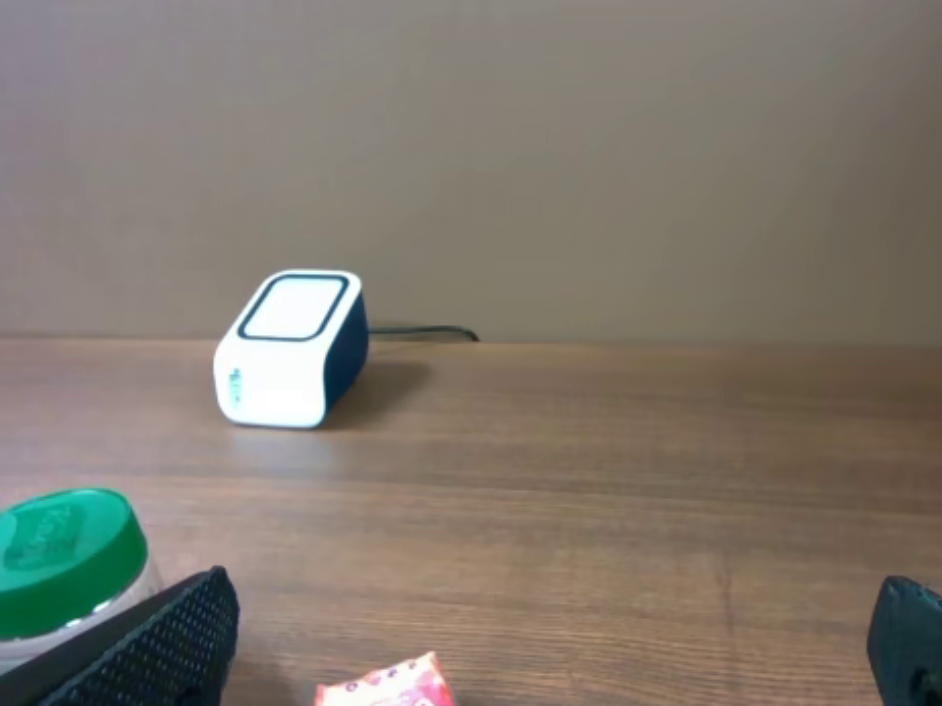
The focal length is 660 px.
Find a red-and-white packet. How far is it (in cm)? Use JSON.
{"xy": [393, 700], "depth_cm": 25.5}
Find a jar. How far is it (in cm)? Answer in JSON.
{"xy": [45, 570], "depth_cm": 25.0}
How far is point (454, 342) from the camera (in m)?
0.638
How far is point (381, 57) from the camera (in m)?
0.534
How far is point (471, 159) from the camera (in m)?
0.565
